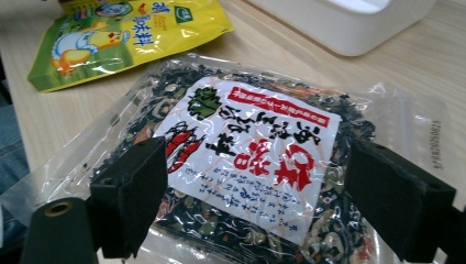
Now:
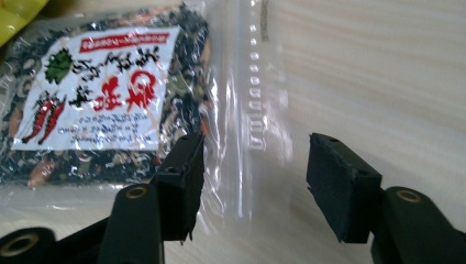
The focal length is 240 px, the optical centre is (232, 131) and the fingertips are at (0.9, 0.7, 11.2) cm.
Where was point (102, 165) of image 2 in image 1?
[231, 235]
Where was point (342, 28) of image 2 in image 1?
out of view
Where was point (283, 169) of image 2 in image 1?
out of view
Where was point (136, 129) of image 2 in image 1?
[283, 211]
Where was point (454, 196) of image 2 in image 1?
out of view
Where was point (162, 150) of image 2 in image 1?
[306, 249]
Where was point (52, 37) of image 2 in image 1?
[199, 72]
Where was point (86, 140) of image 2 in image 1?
[217, 195]
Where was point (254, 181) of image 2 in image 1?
out of view
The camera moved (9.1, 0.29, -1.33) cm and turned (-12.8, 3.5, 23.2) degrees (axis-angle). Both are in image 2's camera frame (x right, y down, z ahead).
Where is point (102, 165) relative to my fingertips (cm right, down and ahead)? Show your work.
Match in image 1: (231, 235)
Lens distortion: small
Corrected for the turn = (231, 235) rotated by (12.8, -3.5, -23.2) degrees = (245, 173)
Disparity in x = 245 - 102 = 143 px
Pixels from centre = 245 - 232 = 13 px
Depth = (focal length * move right - pixels from centre * move ahead) / disparity = (240 * 9.1 - 13 * (-1.33)) / 143 = (2184 - (-17.29)) / 143 = 2201.29 / 143 = 15.4 cm
Right of the camera = (x - centre x) * depth / focal length = (102 - 232) * 15.4 / 240 = -8.3 cm
Down from the camera = (y - centre y) * depth / focal length = (165 - 131) * 15.4 / 240 = 2.2 cm
Offset = (right, down, depth) - fingertips = (-8.3, 2.2, 15.4) - (0.9, 0.7, 11.2) = (-9.2, 1.5, 4.2) cm
Would the fingertips close on that exact spot? no
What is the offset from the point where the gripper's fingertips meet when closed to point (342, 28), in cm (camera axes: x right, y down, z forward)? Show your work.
Match in image 1: out of view, so can't triangulate
Depth ~ 16.6 cm
Right of the camera ~ 7.6 cm
Down from the camera ~ -7.3 cm
Offset = (right, down, depth) - fingertips = (7.6, -7.3, 16.6) - (0.9, 0.7, 11.2) = (6.7, -8.0, 5.4) cm
Would the fingertips close on that exact spot? no
